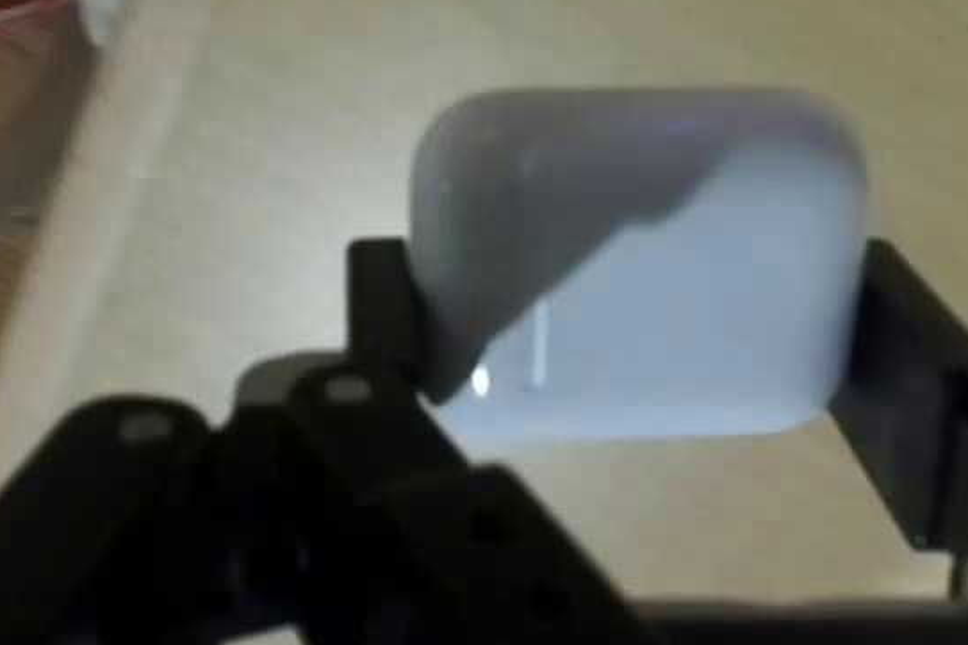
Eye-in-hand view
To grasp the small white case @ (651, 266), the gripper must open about 0.053 meters.
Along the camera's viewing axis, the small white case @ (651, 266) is 0.151 meters out.
